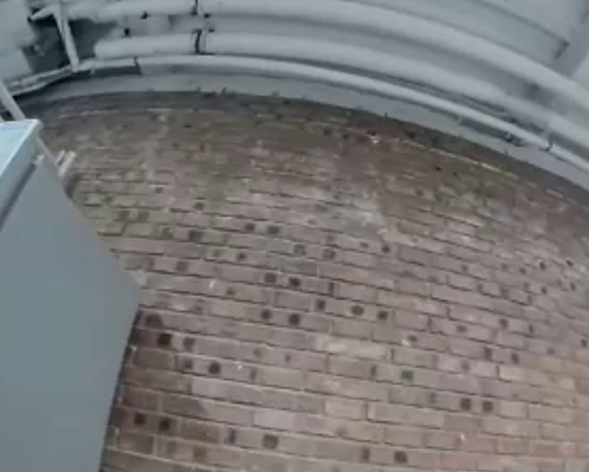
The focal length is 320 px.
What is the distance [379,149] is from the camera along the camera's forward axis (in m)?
1.33

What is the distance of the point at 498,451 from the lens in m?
0.67

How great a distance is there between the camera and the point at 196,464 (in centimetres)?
65.8

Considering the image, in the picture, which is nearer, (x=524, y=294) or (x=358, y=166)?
(x=524, y=294)

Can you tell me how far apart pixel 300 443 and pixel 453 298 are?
66.8 centimetres

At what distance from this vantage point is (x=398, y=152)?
133.8 centimetres

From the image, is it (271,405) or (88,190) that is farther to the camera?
(88,190)

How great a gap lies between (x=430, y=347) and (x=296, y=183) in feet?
2.38

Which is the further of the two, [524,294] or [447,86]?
[447,86]

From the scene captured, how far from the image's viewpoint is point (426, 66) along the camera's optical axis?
4.012 ft

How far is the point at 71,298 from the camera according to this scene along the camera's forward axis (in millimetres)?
566

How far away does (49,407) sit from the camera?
0.47 metres

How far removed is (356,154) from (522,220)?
727 mm

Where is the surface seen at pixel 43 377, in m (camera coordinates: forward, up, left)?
(0.465, -0.212, 0.461)

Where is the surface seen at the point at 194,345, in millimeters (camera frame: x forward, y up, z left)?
(848, -292, 287)

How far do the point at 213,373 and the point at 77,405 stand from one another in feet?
1.17

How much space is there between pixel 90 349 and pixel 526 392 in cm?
123.3

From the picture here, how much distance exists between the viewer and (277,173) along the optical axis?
1.23 metres

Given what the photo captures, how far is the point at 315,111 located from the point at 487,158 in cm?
79.0

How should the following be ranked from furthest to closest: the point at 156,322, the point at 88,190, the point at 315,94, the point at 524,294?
the point at 315,94 > the point at 88,190 > the point at 524,294 > the point at 156,322

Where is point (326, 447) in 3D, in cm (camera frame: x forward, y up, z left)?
(68.9, -53.4, -7.6)

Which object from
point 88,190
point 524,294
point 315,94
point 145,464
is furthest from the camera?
point 315,94

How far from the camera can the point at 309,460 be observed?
0.67 meters
